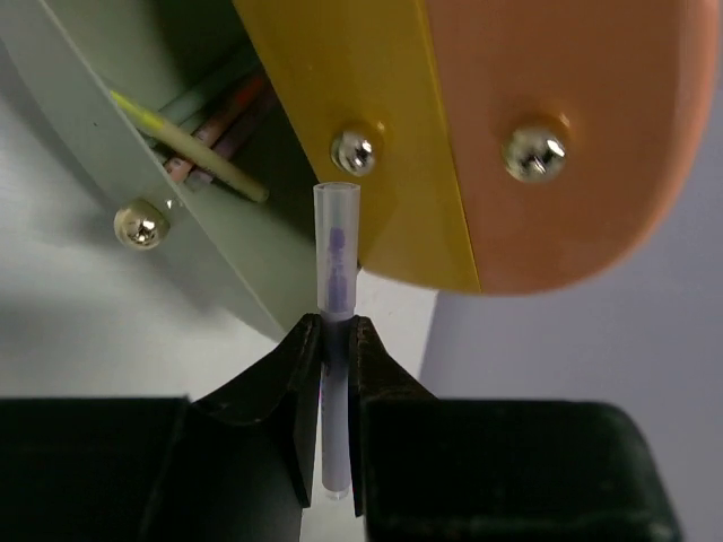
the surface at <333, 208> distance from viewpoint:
128 mm
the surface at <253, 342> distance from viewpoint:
356 mm
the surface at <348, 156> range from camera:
187 mm
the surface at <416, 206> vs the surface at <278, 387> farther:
the surface at <416, 206>
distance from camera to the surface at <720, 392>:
487 mm
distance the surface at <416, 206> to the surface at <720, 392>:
494 mm
